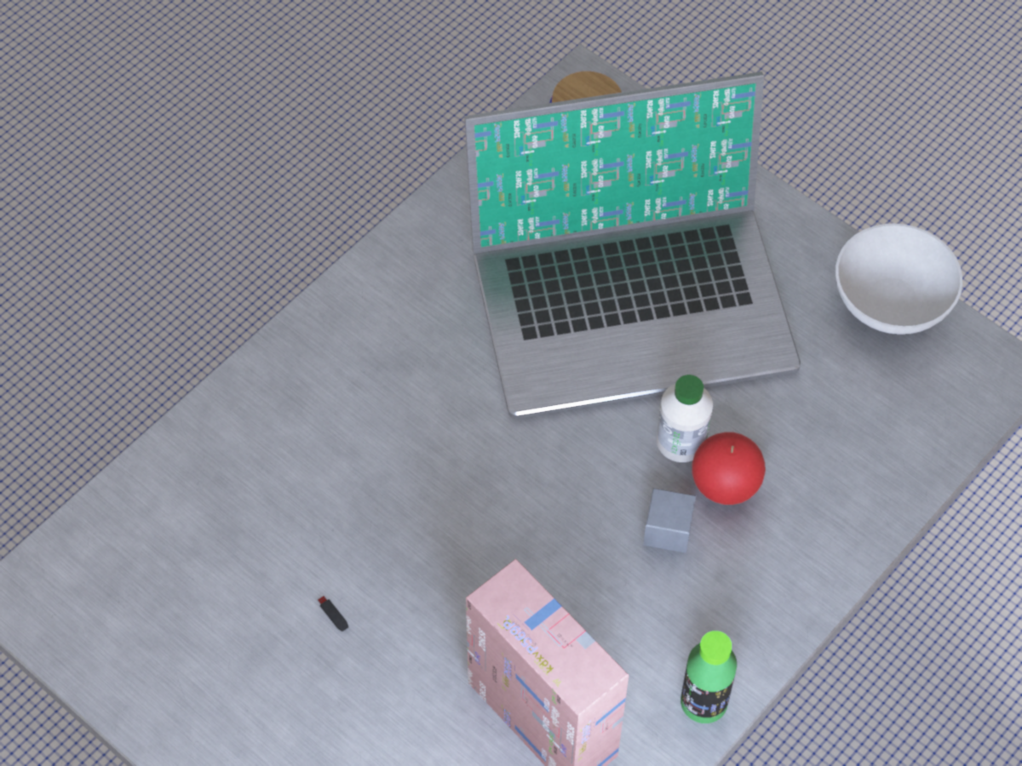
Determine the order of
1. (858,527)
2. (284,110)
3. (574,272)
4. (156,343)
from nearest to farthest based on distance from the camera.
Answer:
(858,527) → (574,272) → (156,343) → (284,110)

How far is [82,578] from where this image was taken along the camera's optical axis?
224.3 cm

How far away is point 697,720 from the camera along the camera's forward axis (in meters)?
2.159

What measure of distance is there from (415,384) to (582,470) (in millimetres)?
212

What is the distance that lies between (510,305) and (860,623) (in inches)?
42.88

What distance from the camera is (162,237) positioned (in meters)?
3.607

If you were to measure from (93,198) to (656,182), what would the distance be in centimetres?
151.3

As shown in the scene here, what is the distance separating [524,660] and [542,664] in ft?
0.060

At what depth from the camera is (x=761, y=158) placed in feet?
12.142

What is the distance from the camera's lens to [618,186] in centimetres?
241.0

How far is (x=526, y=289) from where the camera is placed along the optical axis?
7.939ft

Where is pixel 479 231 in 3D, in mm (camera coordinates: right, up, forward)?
(-35, 171, 2422)

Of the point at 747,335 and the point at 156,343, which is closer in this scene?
the point at 747,335

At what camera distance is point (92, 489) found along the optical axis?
2297 mm

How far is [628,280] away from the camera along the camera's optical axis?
2.427 metres

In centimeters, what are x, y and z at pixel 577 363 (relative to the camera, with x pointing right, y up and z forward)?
(7.3, 2.1, 236.9)

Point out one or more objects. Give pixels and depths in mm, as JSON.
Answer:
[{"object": "plug", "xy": [333, 614], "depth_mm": 2216}]

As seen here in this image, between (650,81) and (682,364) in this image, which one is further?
(650,81)
